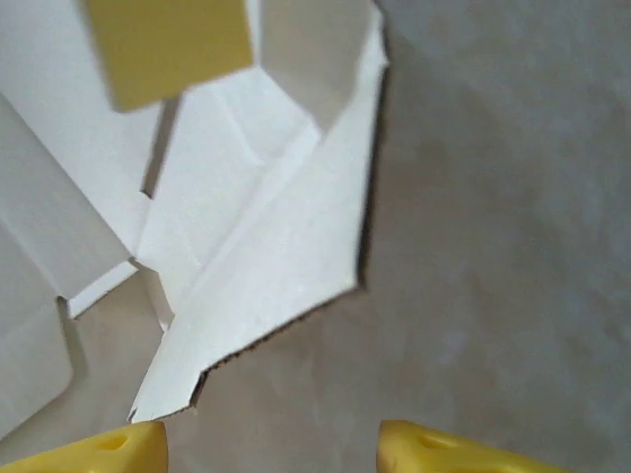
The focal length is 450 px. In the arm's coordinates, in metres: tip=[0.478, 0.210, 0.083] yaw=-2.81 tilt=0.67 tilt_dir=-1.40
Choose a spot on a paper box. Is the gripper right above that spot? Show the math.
Paper box: at (35, 215)
Spot straight below the gripper: (247, 412)
Error right in the image ~ -0.079 m
Error up in the image ~ 0.072 m
Image right, in the arm's axes = (cos(yaw), sin(yaw)) = (cos(-2.81), sin(-2.81)) = (-0.946, -0.326)
Image up, in the arm's axes = (-sin(yaw), cos(yaw)) = (0.326, -0.946)
Move = error right * image right + error up * image up = -0.079 * (-0.946, -0.326) + 0.072 * (0.326, -0.946) = (0.098, -0.042) m
New position = tip + move = (0.478, 0.210) + (0.098, -0.042) = (0.576, 0.168) m
Length of the move = sqrt(0.098**2 + (-0.042)**2) = 0.107 m
Lined up (within 0.02 m)? 0.107 >= 0.02, so no
